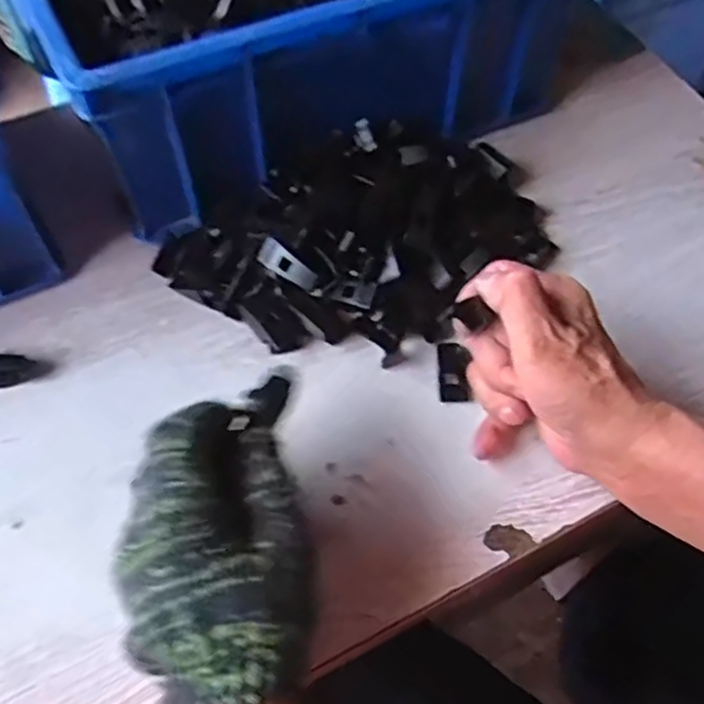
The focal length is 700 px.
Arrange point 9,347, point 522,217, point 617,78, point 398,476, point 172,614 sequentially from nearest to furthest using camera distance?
point 172,614, point 398,476, point 9,347, point 522,217, point 617,78

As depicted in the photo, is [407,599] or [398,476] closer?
[407,599]

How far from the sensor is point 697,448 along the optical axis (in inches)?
12.85

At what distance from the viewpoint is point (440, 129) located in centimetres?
51.9

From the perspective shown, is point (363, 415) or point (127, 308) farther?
point (127, 308)

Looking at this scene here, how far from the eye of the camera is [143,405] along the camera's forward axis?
0.42 m

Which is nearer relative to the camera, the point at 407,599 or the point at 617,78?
the point at 407,599

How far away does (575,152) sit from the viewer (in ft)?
1.77

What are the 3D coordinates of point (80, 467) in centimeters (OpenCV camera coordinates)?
(-15.5, 6.8, 40.1)

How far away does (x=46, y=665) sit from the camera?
338 millimetres

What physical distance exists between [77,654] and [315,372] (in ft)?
0.67

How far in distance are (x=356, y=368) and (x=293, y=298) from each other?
0.06m

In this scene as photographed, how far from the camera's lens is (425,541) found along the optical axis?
376 millimetres

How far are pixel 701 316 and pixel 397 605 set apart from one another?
0.928ft

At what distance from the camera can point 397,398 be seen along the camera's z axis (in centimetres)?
42.4

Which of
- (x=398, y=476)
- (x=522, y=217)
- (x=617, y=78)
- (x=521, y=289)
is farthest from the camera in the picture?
(x=617, y=78)

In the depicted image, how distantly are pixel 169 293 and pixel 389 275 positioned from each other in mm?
144

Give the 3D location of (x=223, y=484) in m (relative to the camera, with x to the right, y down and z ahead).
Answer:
(-0.057, 0.060, 0.306)

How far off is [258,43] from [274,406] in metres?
0.20

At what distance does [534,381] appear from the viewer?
346 millimetres

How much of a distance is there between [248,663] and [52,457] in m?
0.19

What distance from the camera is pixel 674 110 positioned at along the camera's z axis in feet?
1.87

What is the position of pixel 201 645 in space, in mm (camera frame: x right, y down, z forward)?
(-63, 123, 280)
